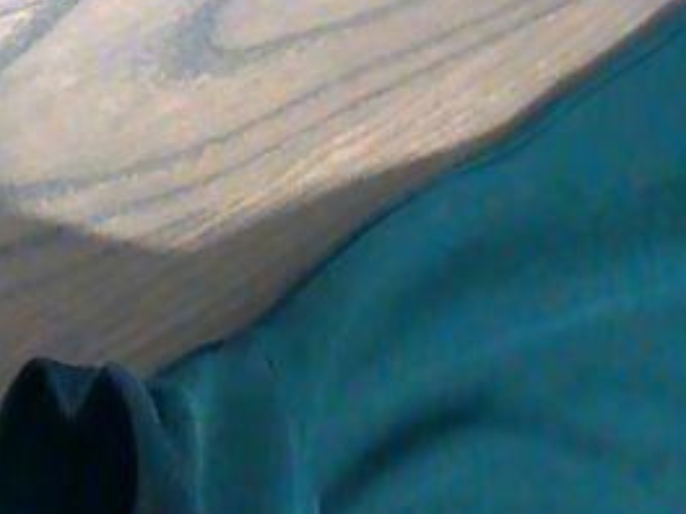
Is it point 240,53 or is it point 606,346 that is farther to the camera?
point 606,346

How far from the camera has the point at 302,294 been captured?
0.31m

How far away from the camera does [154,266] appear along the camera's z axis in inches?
11.59

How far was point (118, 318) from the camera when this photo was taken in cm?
28.3

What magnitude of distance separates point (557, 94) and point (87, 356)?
0.24 metres

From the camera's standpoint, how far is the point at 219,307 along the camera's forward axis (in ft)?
0.99

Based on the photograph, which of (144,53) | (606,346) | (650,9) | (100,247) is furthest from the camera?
(650,9)

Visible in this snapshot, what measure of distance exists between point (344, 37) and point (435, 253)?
0.318 feet

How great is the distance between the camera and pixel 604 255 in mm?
377

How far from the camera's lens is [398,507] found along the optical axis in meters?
0.31

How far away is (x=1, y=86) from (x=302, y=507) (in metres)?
0.18

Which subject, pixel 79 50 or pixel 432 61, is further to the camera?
pixel 432 61

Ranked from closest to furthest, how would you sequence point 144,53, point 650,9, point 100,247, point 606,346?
point 100,247 → point 144,53 → point 606,346 → point 650,9

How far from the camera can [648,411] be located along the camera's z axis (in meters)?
0.36

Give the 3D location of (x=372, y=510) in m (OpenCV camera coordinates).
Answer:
(0.009, 0.089, 0.301)

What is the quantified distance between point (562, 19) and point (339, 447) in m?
0.23

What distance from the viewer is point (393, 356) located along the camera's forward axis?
1.050 ft

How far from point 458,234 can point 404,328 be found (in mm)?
47

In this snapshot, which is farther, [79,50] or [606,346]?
[606,346]

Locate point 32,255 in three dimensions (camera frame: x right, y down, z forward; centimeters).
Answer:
(-10.6, -0.1, 27.6)

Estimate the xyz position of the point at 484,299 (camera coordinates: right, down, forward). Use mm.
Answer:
(52, 17, 346)

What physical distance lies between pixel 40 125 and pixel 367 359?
0.15 meters

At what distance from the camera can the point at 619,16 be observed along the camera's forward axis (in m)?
0.43
